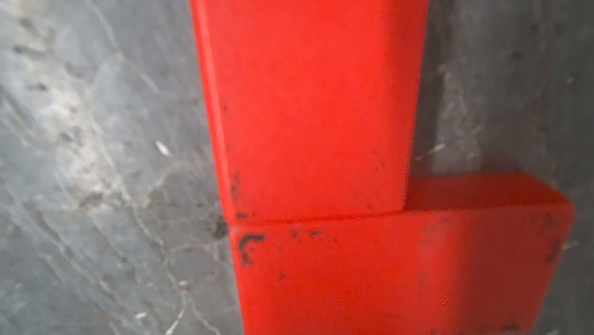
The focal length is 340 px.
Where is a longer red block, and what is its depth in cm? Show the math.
Location: (440, 271)
Edges: (236, 276), (560, 247)
Size in pixels = sqrt((560 - 236)**2 + (276 - 247)**2) = 325 px
True size ~ 6.1 cm
Distance from the camera = focal length * true size / size in pixels = 340 * 6.1 / 325 = 6.4 cm
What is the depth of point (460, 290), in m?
0.07
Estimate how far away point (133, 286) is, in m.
0.08
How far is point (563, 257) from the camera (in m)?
0.09
